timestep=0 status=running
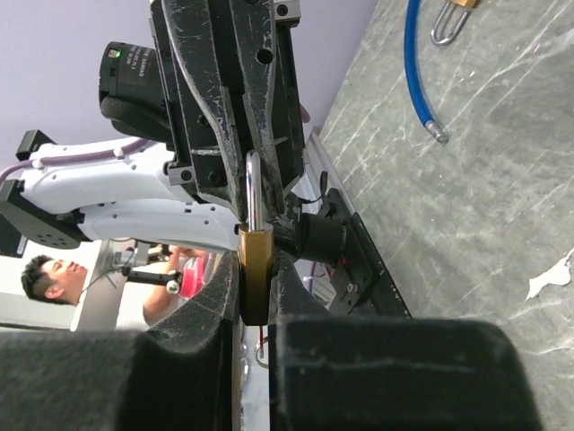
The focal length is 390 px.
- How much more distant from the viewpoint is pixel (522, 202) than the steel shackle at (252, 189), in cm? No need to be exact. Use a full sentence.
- The additional distance from the camera to pixel (522, 202), beyond the steel shackle at (252, 189), is 16 centimeters.
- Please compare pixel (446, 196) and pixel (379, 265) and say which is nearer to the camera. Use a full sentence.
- Pixel (446, 196) and pixel (379, 265) differ in depth, and the closer of them is pixel (446, 196).
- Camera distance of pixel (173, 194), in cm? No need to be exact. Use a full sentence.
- The picture puts pixel (173, 194) at a depth of 36 centimeters.
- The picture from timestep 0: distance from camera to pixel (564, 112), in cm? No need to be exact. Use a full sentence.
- Relative to the camera, pixel (564, 112) sits at a depth of 28 centimeters.
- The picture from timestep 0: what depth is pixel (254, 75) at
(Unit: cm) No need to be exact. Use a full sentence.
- Pixel (254, 75) has a depth from the camera of 17 centimeters.
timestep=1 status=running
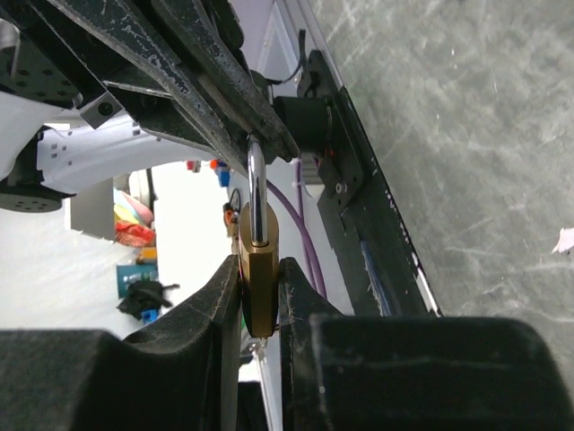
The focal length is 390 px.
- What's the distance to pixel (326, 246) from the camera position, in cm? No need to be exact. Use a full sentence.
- In this image, the depth of pixel (326, 246) is roughly 47 centimeters.
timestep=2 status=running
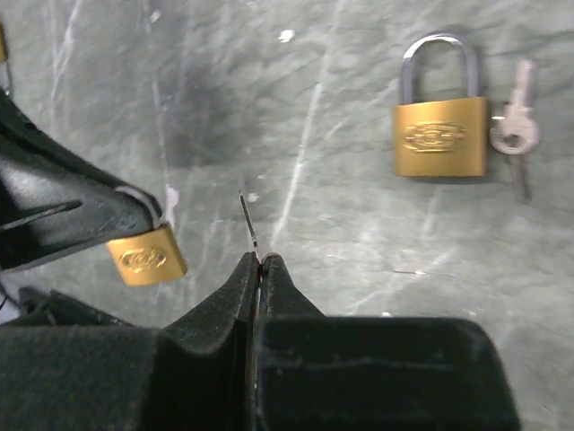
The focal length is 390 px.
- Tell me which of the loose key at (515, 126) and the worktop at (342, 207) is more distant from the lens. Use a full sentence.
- Of the loose key at (515, 126) and the worktop at (342, 207), the more remote from the camera is the worktop.
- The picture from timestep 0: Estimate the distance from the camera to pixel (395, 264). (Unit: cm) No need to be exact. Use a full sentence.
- In camera coordinates, pixel (395, 264) has a depth of 43 centimeters.
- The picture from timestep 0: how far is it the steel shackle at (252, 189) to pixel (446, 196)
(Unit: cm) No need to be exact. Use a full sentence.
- The vector from the steel shackle at (252, 189) to pixel (446, 196) has a length of 29 centimeters.
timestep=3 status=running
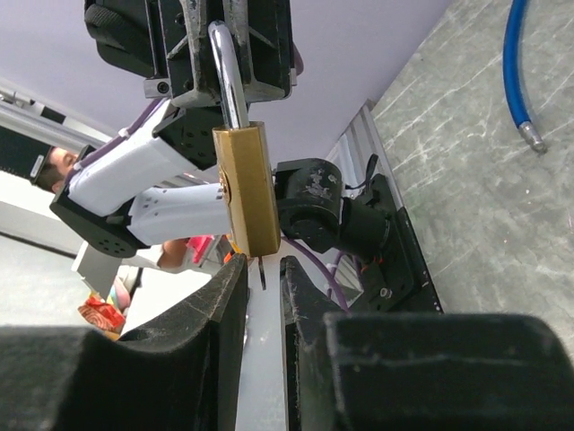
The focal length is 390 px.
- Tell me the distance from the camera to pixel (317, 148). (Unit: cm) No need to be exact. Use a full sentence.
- From the viewpoint of this photo, pixel (317, 148) is 75 centimeters away.
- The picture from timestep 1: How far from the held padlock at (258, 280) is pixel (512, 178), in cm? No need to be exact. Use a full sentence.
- The distance from pixel (512, 178) to the held padlock at (258, 280) is 19 centimeters.
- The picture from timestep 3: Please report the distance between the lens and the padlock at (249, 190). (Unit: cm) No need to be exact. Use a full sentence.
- The camera's distance to the padlock at (249, 190) comes out to 11 centimeters.
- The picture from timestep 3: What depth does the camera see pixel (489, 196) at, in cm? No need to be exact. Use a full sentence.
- Along the camera's viewing axis, pixel (489, 196) is 36 centimeters out.
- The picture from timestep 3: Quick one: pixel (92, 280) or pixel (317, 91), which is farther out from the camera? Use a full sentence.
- Between pixel (317, 91) and pixel (92, 280), the more distant from the lens is pixel (92, 280).
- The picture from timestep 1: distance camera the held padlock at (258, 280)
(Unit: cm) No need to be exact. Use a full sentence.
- The distance from the camera to the held padlock at (258, 280) is 11 centimeters.
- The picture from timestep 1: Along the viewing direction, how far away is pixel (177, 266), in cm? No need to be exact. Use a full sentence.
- Seen from the camera, pixel (177, 266) lies at a depth of 265 centimeters.
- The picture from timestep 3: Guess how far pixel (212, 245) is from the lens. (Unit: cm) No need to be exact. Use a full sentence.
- Seen from the camera, pixel (212, 245) lies at a depth of 140 centimeters.
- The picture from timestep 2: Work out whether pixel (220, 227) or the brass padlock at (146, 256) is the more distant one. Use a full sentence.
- Of pixel (220, 227) and the brass padlock at (146, 256), the one sitting further away is pixel (220, 227).
